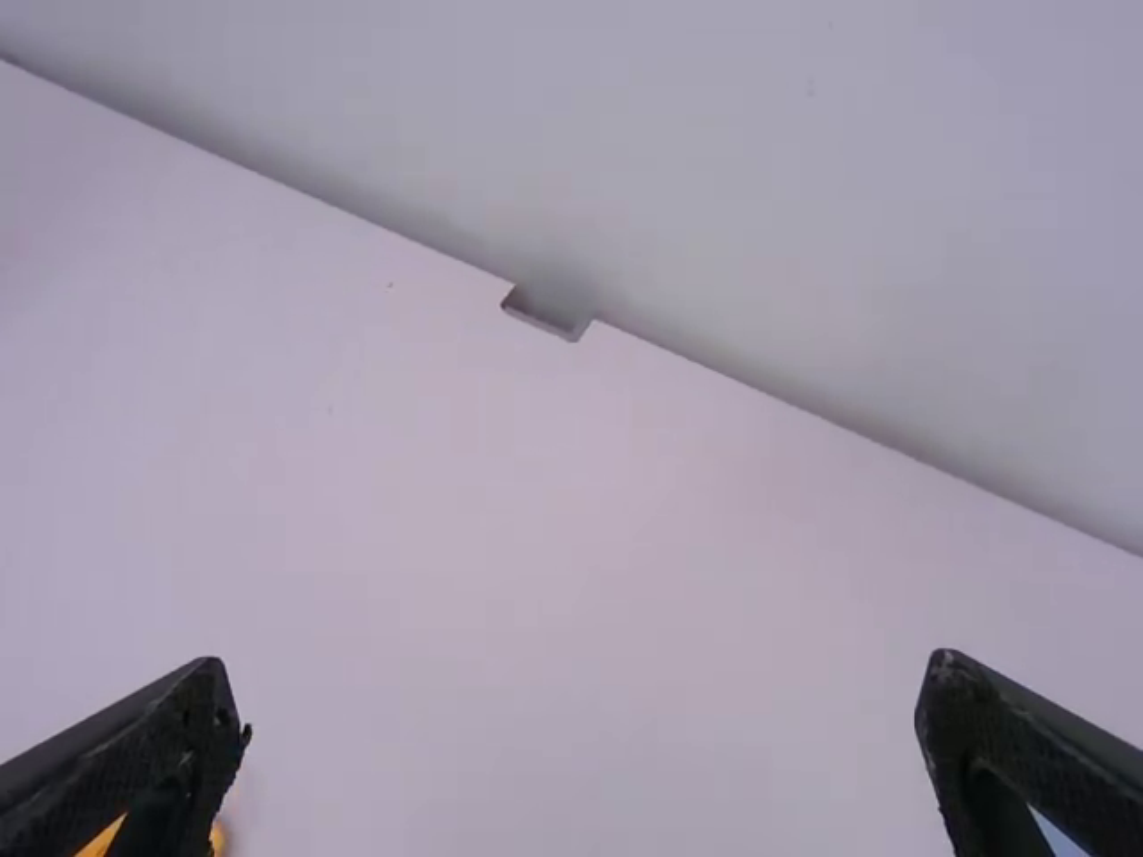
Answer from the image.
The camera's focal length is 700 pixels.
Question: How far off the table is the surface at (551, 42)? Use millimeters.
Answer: Its height is 167 millimeters.

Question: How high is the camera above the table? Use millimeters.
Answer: It's 369 millimeters up.

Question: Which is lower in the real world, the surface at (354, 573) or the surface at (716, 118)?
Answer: The surface at (354, 573) is lower.

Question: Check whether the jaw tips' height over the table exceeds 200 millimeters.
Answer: Yes.

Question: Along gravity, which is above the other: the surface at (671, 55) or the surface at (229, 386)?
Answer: The surface at (671, 55) is higher.

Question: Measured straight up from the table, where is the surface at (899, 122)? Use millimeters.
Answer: Its height is 192 millimeters.

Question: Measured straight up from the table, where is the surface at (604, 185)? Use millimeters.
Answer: Its height is 90 millimeters.

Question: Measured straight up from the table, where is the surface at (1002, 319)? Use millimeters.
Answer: Its height is 108 millimeters.

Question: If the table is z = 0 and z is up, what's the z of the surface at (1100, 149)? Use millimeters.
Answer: Its height is 212 millimeters.

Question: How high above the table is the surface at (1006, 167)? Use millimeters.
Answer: Its height is 189 millimeters.

